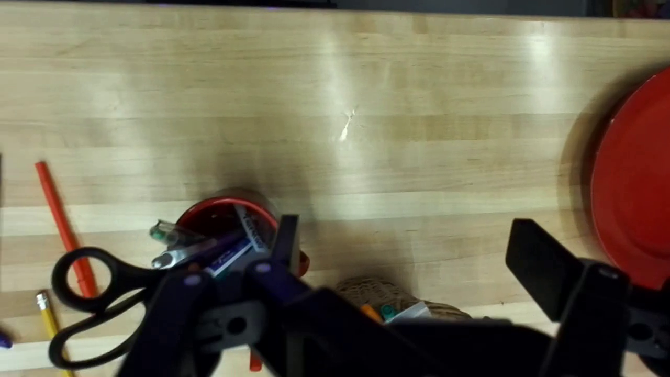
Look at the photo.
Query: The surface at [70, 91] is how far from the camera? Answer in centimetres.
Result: 33.7 centimetres
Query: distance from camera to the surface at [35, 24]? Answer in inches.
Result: 12.8 inches
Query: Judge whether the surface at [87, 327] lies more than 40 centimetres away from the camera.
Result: No
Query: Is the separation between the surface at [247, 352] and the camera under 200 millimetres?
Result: No
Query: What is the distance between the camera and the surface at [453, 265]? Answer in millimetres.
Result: 422 millimetres
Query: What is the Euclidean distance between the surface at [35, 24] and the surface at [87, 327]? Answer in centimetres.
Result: 26.6 centimetres
